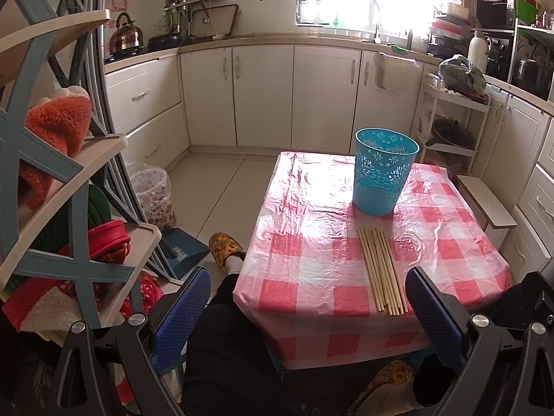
A grasp on the teal cut-out basket requires a jaw opening of about 11 cm.
